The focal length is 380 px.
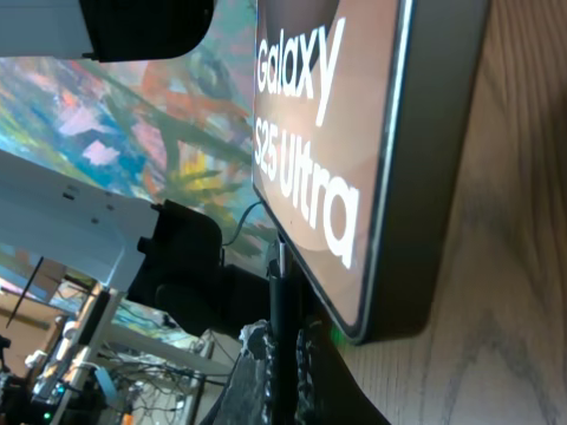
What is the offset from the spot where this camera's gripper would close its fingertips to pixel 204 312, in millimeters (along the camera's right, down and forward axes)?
(-63, 49, 223)

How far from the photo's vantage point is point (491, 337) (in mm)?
222

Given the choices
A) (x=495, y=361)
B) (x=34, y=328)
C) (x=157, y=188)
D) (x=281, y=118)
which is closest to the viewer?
(x=281, y=118)

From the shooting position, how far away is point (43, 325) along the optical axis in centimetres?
342.9

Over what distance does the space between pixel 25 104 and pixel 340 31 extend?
1.323 metres

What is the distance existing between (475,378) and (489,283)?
2.25 inches

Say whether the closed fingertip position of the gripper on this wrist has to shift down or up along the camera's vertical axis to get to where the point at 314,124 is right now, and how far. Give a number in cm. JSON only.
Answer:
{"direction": "up", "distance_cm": 4.8}

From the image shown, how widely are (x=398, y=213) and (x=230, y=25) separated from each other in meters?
0.828

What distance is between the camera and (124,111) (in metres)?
1.038

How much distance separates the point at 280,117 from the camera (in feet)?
0.274

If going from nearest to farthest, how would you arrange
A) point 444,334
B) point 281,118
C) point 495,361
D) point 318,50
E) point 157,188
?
point 318,50, point 281,118, point 495,361, point 444,334, point 157,188

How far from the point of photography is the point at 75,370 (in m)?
1.235

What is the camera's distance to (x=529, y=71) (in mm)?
289

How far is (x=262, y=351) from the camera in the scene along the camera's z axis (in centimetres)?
8.0

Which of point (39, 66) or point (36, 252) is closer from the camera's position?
point (36, 252)

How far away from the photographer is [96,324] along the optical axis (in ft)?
4.227

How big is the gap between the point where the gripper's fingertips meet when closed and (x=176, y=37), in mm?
160

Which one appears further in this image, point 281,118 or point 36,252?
point 36,252

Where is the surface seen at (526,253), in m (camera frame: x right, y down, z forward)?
(0.144, 0.024, 0.229)

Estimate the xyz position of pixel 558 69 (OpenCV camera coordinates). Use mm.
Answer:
(193, -101, 269)

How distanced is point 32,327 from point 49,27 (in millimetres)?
4051

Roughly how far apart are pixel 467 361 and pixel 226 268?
0.665 feet

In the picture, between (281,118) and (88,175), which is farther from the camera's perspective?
(88,175)

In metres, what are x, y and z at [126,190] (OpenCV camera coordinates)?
(-0.565, -0.079, 1.371)

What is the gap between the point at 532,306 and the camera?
0.695 ft

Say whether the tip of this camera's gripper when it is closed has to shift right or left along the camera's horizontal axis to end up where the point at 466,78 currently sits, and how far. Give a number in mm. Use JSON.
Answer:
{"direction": "right", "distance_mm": 20}

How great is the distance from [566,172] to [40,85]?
1.192m
